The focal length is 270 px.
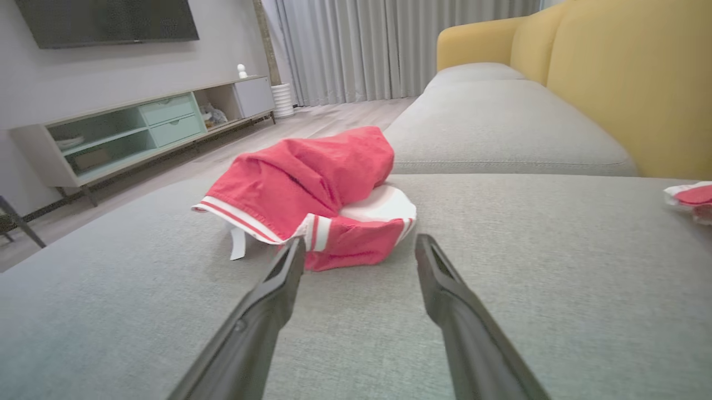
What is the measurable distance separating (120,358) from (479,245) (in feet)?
1.01

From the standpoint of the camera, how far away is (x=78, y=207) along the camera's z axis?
1647 millimetres

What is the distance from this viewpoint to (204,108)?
251.7cm

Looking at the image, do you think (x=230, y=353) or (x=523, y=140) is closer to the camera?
(x=230, y=353)

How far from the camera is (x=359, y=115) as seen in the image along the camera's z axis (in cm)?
293.2

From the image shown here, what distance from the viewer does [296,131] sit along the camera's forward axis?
263.7 cm

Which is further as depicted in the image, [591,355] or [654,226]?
[654,226]

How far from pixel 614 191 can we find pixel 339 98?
395.8 cm

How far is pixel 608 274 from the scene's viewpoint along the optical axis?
199 millimetres

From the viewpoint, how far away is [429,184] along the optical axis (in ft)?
1.24

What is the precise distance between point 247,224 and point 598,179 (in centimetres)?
43.0

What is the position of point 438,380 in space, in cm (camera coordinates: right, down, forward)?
(4.7, 9.2, 15.7)

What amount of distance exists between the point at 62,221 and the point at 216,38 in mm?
2232

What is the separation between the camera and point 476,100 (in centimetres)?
87.9

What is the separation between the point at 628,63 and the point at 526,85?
1.633 ft

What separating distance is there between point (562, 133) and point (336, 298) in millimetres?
612

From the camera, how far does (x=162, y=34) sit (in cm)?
210.7

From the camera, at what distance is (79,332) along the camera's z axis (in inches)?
9.22

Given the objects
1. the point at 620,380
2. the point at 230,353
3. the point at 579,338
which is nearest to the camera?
the point at 230,353

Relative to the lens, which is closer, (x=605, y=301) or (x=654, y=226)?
(x=605, y=301)

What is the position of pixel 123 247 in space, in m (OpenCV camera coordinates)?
(-0.298, 0.032, 0.342)

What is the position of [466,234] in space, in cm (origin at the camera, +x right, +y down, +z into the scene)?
(10.4, 1.1, 25.8)

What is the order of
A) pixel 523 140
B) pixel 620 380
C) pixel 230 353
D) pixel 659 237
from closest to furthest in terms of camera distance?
1. pixel 230 353
2. pixel 620 380
3. pixel 659 237
4. pixel 523 140
